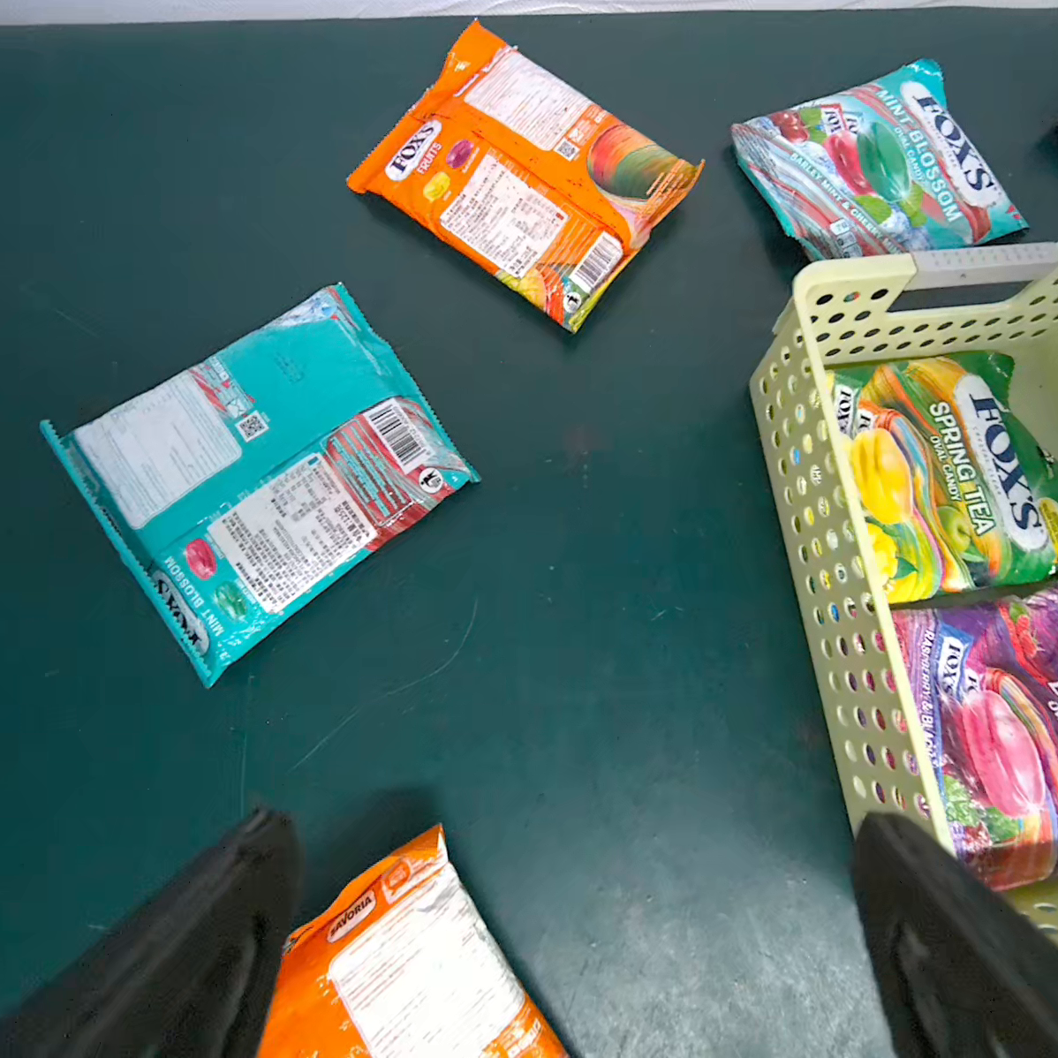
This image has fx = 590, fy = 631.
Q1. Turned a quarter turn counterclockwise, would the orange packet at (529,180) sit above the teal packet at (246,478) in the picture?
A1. yes

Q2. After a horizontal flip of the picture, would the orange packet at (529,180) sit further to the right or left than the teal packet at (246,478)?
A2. left

